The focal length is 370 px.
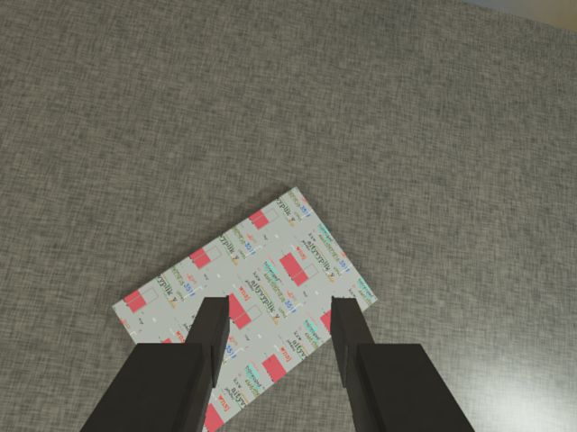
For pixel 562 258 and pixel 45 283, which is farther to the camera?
pixel 562 258

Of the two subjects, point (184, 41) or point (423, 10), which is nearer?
point (184, 41)

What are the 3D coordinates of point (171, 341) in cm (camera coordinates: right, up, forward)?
(-11.2, -12.1, 35.6)

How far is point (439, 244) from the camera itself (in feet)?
1.443

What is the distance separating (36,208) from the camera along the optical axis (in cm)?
37.8

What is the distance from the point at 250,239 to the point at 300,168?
10.7 cm

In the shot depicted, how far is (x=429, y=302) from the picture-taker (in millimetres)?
421

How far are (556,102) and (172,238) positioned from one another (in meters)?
0.546

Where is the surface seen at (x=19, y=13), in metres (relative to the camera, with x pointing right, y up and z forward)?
(-0.307, 0.232, 0.422)

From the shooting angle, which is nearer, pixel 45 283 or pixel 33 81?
pixel 45 283

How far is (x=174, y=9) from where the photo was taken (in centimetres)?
45.5

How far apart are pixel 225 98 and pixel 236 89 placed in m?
0.018

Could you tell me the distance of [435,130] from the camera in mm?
475

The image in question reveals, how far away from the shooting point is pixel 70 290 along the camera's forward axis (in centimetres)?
36.5

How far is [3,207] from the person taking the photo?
0.373 metres

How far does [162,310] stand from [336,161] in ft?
0.831

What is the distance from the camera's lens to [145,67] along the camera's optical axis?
43.2 centimetres

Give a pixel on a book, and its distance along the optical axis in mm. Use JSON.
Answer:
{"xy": [266, 293], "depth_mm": 380}
